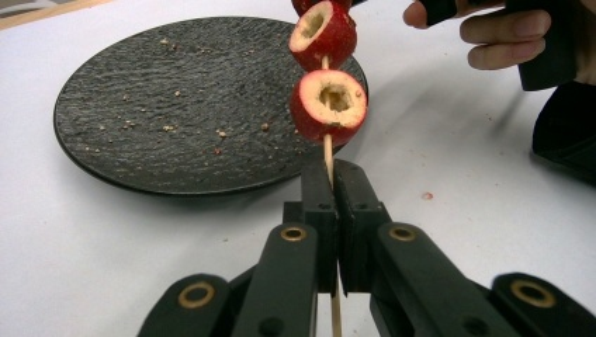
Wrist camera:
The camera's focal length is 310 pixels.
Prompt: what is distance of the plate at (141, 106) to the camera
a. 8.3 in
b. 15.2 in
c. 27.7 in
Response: a. 8.3 in

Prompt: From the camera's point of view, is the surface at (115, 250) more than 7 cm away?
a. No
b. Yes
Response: b. Yes

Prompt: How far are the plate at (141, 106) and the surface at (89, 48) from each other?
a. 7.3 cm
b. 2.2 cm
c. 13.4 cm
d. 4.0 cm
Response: c. 13.4 cm

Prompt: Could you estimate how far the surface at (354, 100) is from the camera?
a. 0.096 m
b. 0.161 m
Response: a. 0.096 m

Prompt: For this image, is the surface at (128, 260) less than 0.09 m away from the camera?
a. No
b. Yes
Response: a. No

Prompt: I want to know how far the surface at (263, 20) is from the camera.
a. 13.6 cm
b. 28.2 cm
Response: b. 28.2 cm

